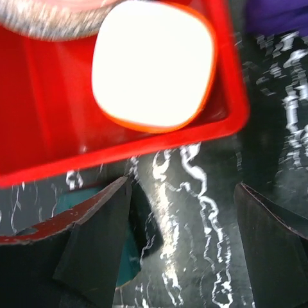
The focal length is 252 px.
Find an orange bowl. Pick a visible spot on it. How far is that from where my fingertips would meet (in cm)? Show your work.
Where the fingertips would meet: at (179, 189), depth ~ 14.9 cm
Orange bowl: at (152, 64), depth ~ 22.7 cm
Ahead = object depth - fingertip depth = 22.7 - 14.9 = 7.8 cm
Right of the fingertips ~ -2.6 cm
Down from the fingertips ~ -10.3 cm
Total distance = sqrt(ahead**2 + right**2 + down**2) = sqrt(7.8**2 + (-2.6)**2 + (-10.3)**2) = 13.2 cm
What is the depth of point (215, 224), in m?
0.298
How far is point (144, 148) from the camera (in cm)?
22.9
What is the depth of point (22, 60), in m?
0.340
